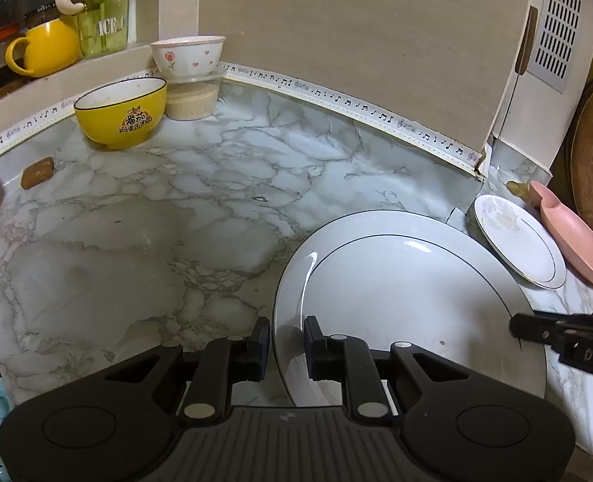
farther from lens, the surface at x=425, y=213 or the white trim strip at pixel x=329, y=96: the white trim strip at pixel x=329, y=96
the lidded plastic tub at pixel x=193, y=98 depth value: 39.5 cm
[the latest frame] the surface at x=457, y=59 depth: 23.7 cm
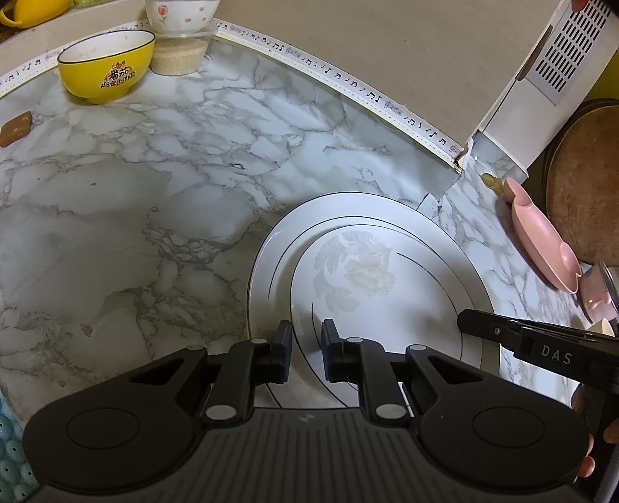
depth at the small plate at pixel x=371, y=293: 20.2 cm
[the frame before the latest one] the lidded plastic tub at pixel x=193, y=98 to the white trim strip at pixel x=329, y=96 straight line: 20.4 cm
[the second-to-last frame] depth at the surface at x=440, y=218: 31.0 cm
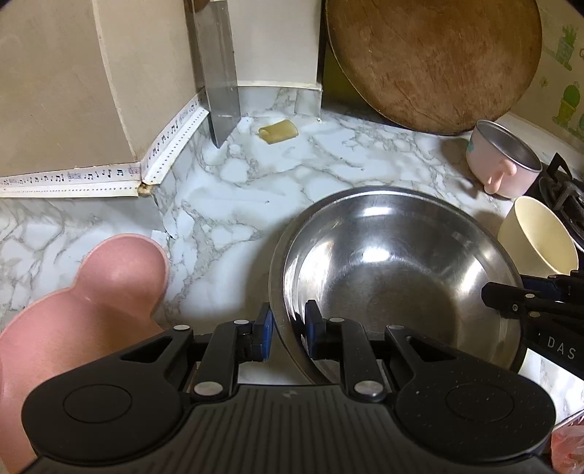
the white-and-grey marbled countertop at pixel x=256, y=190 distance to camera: 29.9 cm
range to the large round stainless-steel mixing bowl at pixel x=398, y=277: 21.7 cm
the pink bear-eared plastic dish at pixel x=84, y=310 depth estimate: 15.1 cm
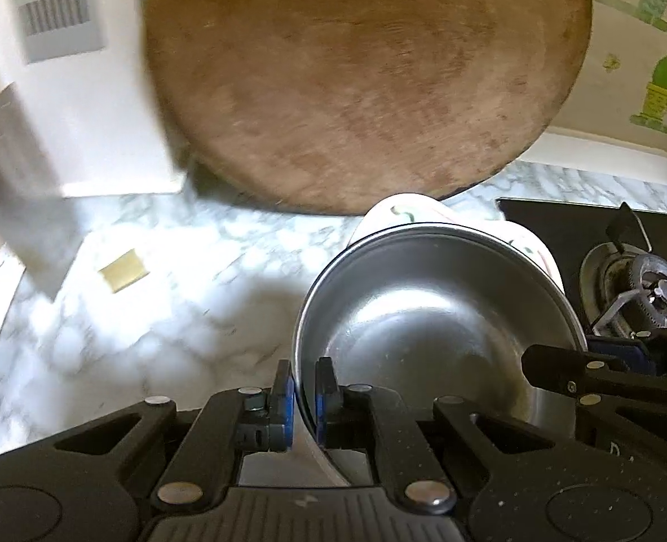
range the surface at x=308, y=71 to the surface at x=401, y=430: 29.5 cm
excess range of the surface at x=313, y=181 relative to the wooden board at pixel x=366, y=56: 10.4 cm
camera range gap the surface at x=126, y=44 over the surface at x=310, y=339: 10.9 cm
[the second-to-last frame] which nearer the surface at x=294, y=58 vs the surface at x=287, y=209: the surface at x=287, y=209
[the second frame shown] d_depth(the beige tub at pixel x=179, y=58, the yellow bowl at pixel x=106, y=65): 11.1 cm
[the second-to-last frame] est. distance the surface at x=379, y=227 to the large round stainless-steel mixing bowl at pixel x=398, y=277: 4.6 cm
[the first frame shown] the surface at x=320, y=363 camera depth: 10.0 cm
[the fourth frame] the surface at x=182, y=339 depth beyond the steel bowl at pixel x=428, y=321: 16.0 cm
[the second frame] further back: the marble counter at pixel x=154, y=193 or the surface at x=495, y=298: the surface at x=495, y=298
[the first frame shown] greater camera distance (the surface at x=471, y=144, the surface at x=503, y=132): the surface at x=503, y=132
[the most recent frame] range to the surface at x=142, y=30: 25.1 cm
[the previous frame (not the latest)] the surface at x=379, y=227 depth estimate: 22.5 cm
